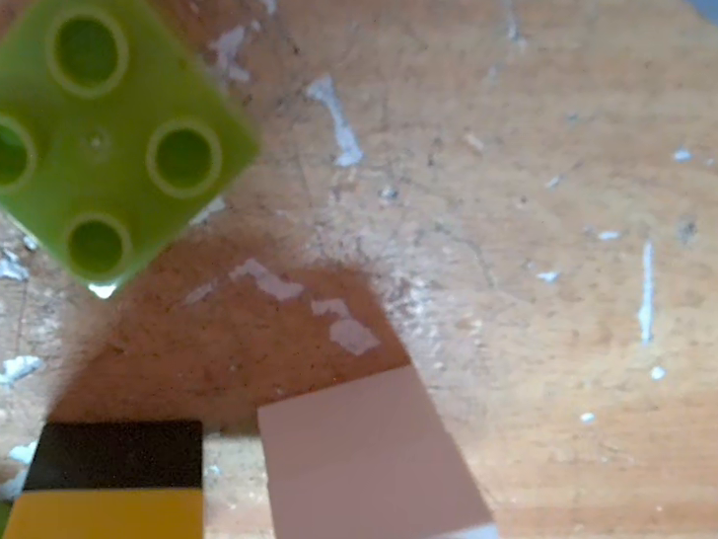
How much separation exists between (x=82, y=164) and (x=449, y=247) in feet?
0.221

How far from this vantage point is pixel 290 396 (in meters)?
0.131

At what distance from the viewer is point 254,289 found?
0.390 ft

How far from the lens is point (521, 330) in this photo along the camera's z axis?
0.454ft

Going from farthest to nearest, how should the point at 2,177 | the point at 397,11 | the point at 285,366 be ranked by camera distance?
the point at 285,366, the point at 397,11, the point at 2,177

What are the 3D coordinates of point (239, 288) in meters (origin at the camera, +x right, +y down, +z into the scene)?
(-0.022, 0.003, 0.118)

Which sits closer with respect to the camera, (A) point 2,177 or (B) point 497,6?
(A) point 2,177

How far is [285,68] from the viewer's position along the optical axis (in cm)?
10.5

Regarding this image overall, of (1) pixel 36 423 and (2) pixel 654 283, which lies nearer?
(1) pixel 36 423

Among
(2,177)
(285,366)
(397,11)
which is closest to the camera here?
(2,177)

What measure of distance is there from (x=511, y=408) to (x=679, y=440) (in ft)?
0.138

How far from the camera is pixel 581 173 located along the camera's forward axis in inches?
5.01

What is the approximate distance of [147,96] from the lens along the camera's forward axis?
0.273 ft

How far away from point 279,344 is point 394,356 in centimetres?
2.3

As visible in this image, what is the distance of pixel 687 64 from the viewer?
12.4cm

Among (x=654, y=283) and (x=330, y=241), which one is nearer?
(x=330, y=241)

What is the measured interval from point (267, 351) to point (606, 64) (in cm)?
7.0

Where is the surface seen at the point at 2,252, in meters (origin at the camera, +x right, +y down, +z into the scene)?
(-0.060, -0.003, 0.102)

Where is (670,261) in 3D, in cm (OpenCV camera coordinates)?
(5.5, 0.0, 14.1)

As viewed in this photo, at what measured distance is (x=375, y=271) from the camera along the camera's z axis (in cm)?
12.4

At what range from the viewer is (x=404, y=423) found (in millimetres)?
120

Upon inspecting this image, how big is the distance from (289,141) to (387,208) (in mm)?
21

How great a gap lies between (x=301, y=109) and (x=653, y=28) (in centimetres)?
5.5
